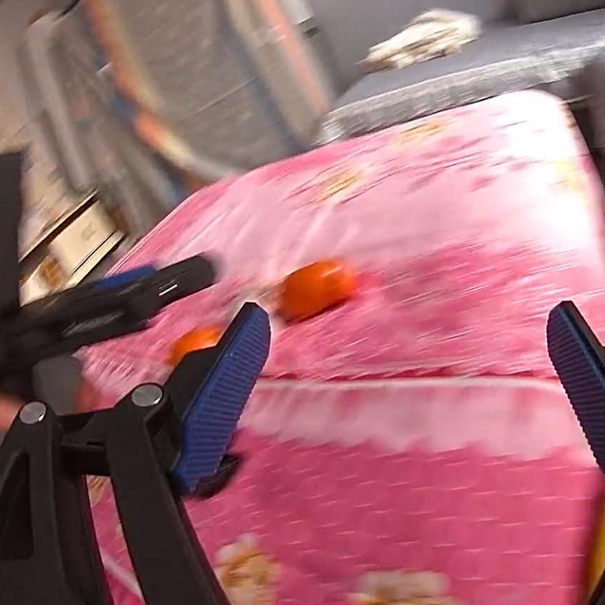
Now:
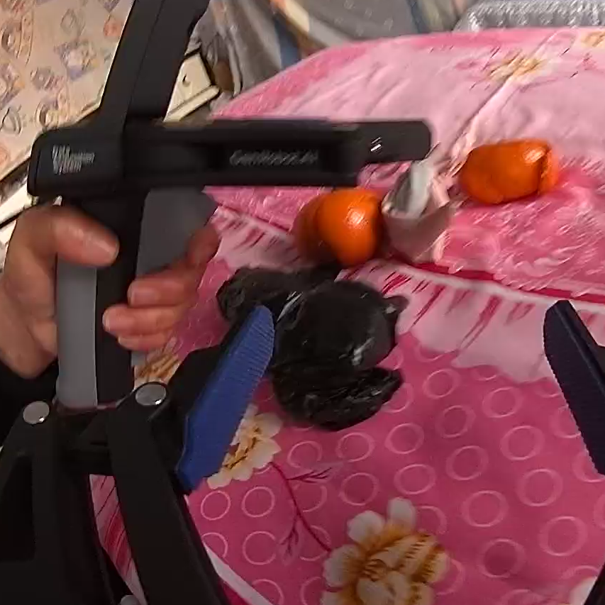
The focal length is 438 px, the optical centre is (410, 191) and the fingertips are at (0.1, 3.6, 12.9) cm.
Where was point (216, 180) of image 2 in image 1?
[73, 346]
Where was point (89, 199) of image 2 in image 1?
out of view
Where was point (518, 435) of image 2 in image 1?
[321, 486]
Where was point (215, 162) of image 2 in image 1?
[59, 336]
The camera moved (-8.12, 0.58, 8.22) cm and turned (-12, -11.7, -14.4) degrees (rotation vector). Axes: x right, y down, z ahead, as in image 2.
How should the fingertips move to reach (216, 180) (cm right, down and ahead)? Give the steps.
In image 1: (73, 346)
Lens distortion: too large to triangulate
Estimated depth ≈ 13.4 cm
Right of the camera ≈ -6.4 cm
Down from the camera ≈ -0.3 cm
From the fingertips = (right, down, depth) − fingertips = (-6.4, -0.3, 13.4) − (0.1, 3.6, 12.9) = (-6.5, -3.9, 0.5) cm
Would closing now pinch that exact spot? no
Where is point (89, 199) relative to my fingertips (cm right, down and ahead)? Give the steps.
In image 1: out of view, so can't triangulate
Estimated depth ≈ 12.5 cm
Right of the camera ≈ -11.5 cm
Down from the camera ≈ 0.3 cm
From the fingertips = (right, down, depth) − fingertips = (-11.5, 0.3, 12.5) − (0.1, 3.6, 12.9) = (-11.6, -3.3, -0.4) cm
Would closing now pinch that exact spot? no
